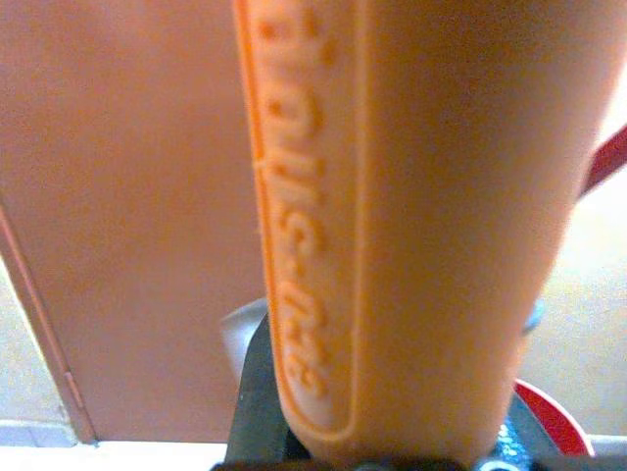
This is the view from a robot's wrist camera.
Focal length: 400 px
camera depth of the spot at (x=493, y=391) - 2.4 inches
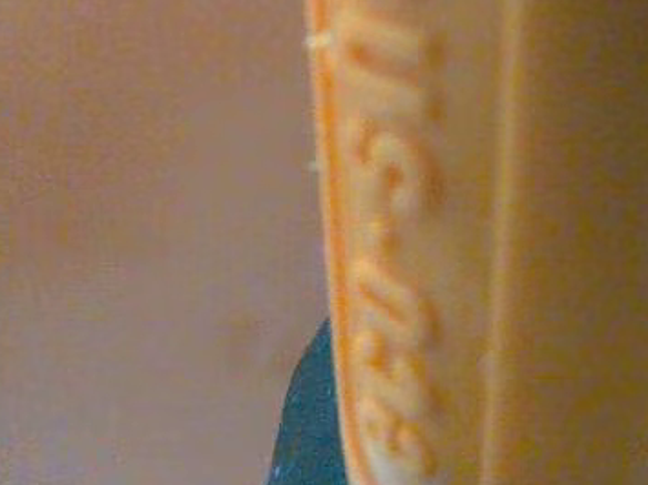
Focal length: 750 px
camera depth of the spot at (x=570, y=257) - 2.0 inches
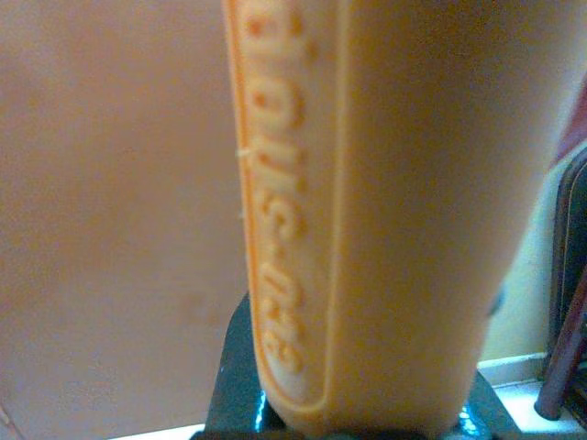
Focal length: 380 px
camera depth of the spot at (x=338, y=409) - 2.5 inches
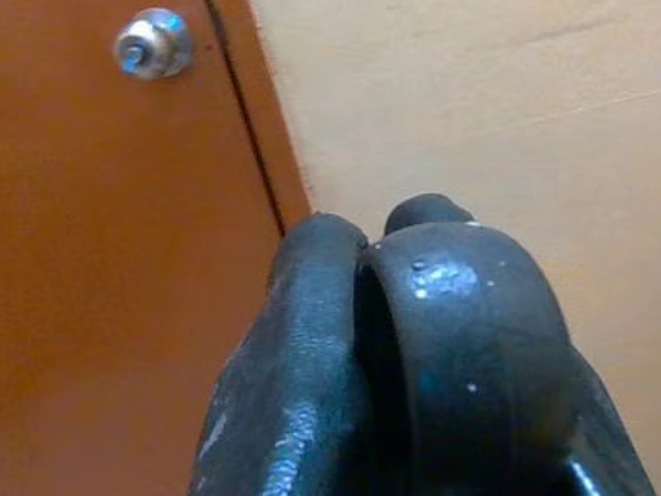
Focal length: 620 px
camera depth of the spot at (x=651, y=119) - 20.1 inches
